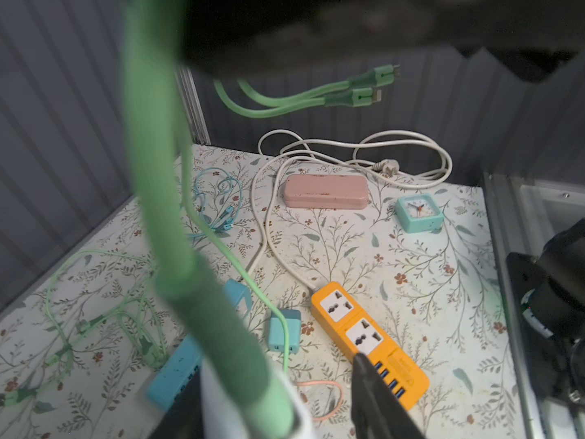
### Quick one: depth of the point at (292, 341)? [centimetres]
Around 35 cm.

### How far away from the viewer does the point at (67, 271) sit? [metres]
Around 0.47 m.

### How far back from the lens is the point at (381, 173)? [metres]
Around 0.61 m.

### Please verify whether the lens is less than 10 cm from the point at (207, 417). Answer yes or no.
Yes.

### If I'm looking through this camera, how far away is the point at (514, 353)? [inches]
Around 14 in.

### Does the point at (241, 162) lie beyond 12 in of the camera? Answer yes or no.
Yes.

